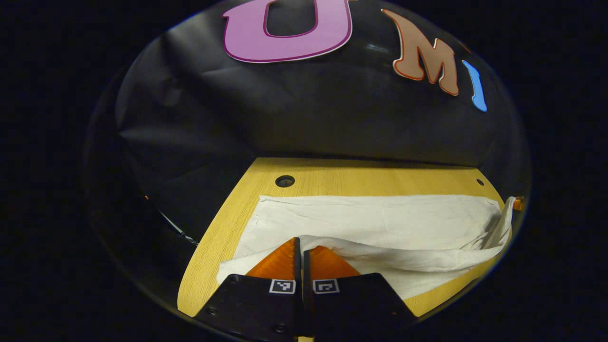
From where this photo was taken, how far away is point column 377, row 73 (centimeters)?
Answer: 21.8 cm
I'd like the distance from the camera to point column 371, row 65. (in centimeters)
Answer: 20.5 cm
Range to point column 328, row 87 (centimeters)?
Answer: 26.5 cm
